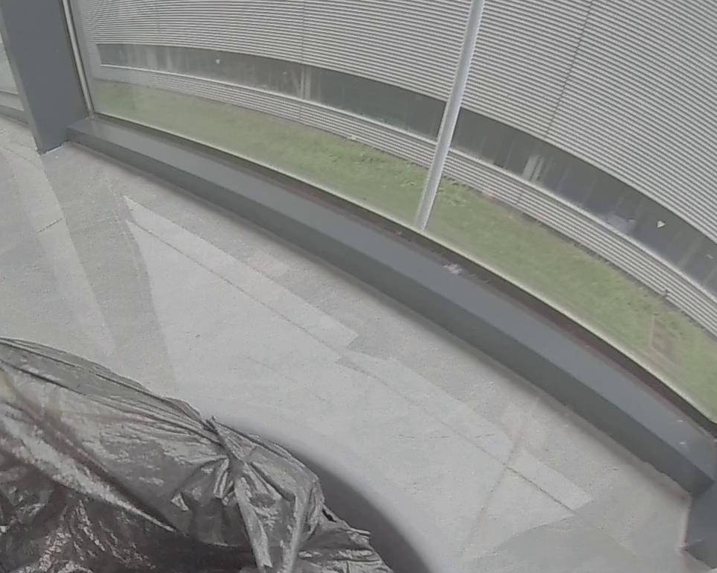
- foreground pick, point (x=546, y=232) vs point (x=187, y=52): point (x=546, y=232)
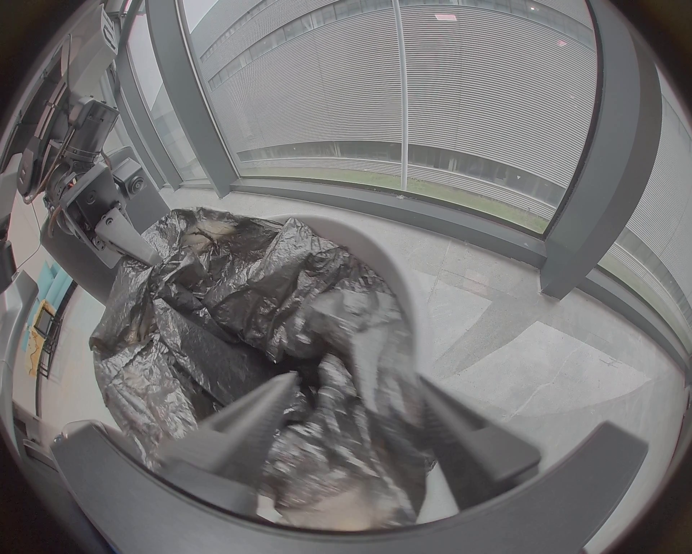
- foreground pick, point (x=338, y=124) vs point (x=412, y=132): point (x=412, y=132)
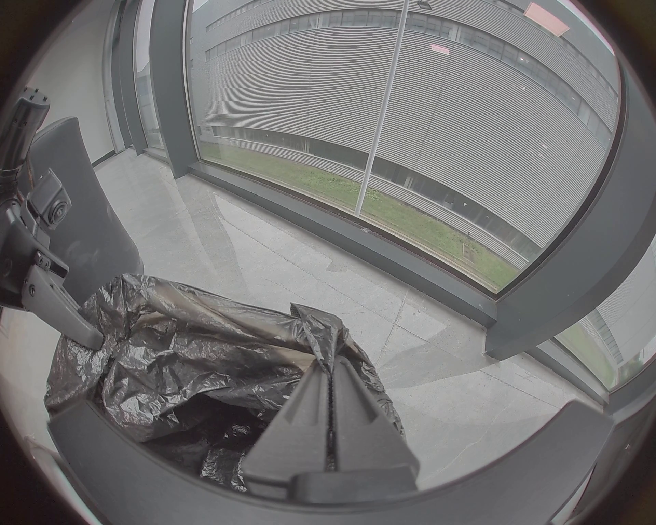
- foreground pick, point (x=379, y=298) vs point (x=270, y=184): point (x=379, y=298)
